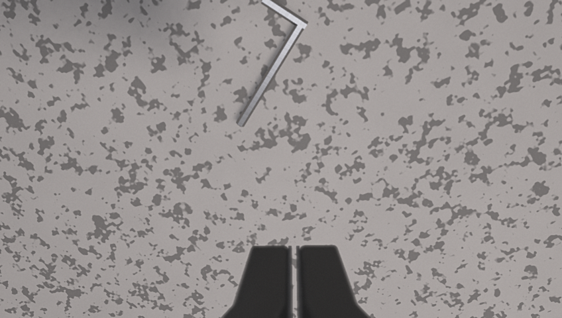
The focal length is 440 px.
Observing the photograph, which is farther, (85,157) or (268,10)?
(85,157)

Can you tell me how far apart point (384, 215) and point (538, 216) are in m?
0.069

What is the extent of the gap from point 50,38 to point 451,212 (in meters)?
0.187

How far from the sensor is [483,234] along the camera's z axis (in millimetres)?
202

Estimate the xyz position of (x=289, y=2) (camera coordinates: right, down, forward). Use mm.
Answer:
(3, -60, 166)

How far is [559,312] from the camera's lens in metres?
0.217

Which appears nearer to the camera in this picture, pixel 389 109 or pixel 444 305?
pixel 389 109

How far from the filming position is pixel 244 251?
21.2cm

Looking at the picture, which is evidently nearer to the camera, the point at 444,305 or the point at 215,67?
the point at 215,67

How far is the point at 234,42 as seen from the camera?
0.173 meters

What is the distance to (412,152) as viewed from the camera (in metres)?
0.187

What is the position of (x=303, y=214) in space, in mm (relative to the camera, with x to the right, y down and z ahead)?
(11, 26, 202)

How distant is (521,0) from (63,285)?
24.6 cm

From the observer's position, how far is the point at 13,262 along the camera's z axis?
0.726ft

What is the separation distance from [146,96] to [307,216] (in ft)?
0.292

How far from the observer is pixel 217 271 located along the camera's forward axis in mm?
217

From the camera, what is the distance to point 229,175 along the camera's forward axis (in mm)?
196
